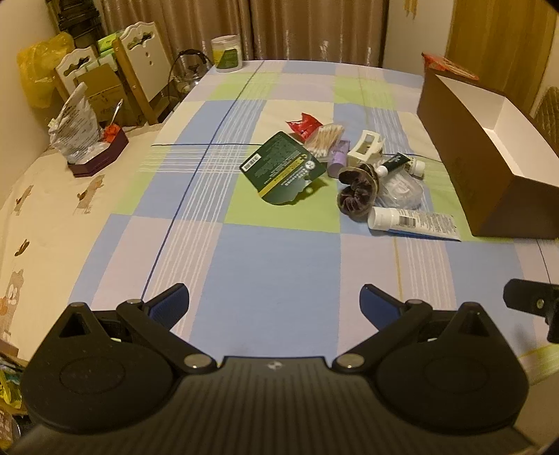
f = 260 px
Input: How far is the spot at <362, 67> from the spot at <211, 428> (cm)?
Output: 83.7 centimetres
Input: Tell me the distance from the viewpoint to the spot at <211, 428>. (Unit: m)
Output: 0.038 metres
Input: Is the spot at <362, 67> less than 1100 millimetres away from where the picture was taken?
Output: yes
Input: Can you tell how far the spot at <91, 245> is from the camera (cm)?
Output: 64.5 centimetres
